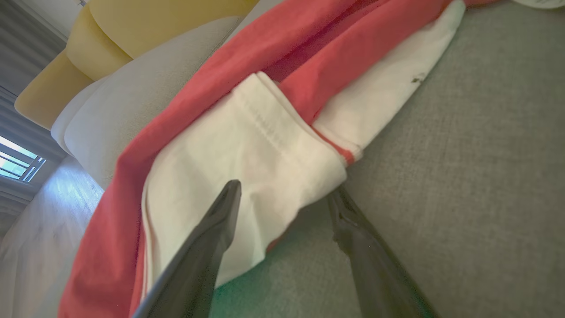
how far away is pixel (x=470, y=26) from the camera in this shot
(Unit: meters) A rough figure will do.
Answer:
0.12
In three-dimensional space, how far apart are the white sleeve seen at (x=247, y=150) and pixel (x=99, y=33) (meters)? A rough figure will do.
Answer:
1.62
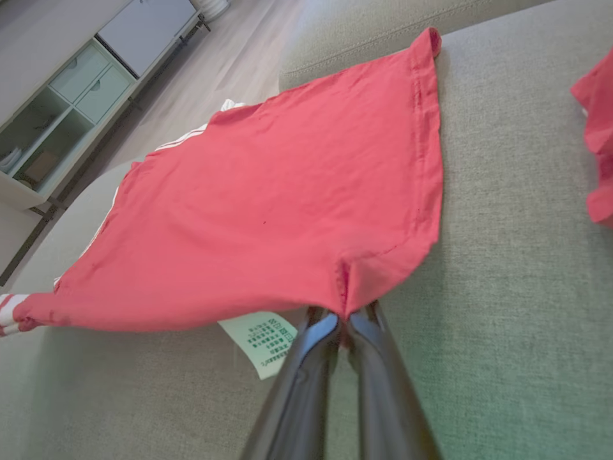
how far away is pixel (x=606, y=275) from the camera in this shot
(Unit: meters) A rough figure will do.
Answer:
0.11
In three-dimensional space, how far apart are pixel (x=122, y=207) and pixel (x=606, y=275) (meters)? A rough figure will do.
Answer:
0.45
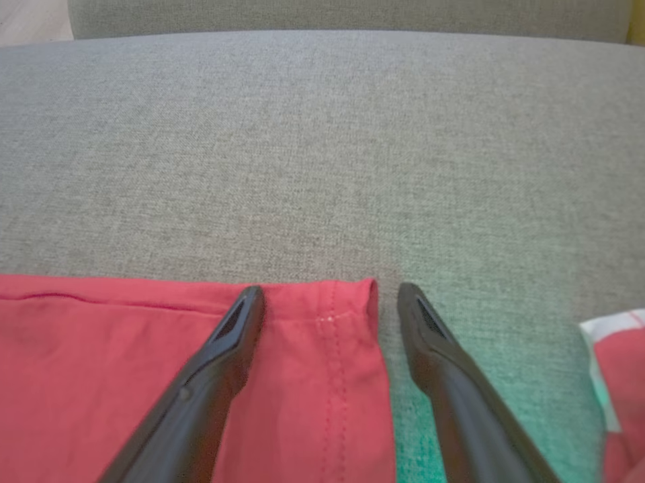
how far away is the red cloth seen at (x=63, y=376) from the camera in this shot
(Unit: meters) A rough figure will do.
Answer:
0.09
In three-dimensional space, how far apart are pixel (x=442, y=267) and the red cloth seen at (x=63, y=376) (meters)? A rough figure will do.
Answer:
0.12
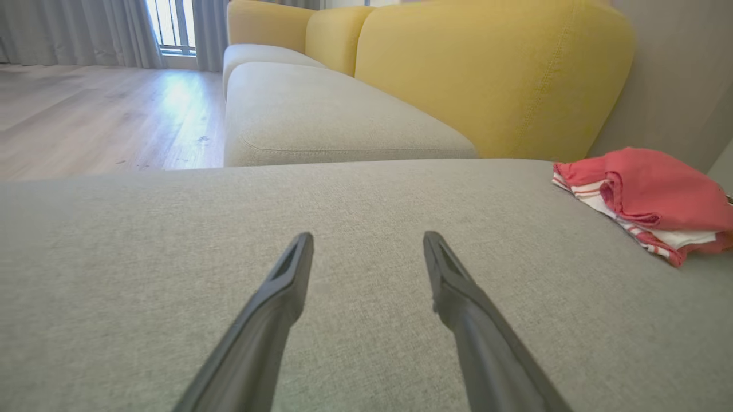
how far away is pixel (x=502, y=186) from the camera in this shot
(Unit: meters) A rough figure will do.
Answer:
0.33
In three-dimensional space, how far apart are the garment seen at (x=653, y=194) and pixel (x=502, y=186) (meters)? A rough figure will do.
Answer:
0.15
